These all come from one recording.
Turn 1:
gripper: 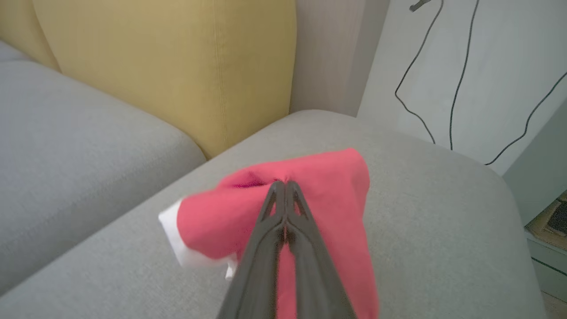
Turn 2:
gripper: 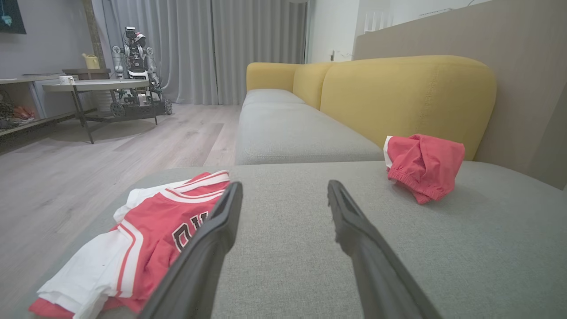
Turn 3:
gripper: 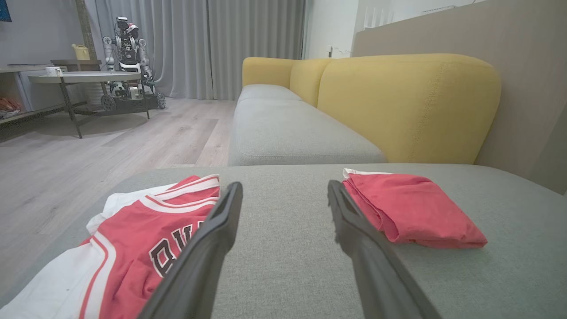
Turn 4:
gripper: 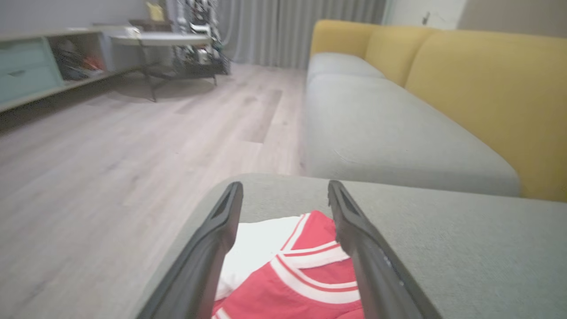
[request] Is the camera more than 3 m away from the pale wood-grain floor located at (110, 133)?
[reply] no
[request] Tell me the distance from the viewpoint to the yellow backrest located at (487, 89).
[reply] 0.745 m
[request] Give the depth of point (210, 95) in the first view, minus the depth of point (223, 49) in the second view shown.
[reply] -2.839 m
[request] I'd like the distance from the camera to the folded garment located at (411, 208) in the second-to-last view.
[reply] 0.290 m
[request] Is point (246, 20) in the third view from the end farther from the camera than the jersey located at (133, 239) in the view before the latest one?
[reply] yes
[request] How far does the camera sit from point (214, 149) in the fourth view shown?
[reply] 1.177 m
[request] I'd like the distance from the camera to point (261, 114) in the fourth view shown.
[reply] 1.640 m
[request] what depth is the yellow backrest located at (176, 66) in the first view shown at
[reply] 0.510 m
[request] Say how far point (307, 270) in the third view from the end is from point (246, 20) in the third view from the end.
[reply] 3.659 m
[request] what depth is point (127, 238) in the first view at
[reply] 0.267 m
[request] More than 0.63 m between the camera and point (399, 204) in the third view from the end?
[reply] no
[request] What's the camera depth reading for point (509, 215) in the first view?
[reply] 0.327 m
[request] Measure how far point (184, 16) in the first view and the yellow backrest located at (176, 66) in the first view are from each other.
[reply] 0.116 m
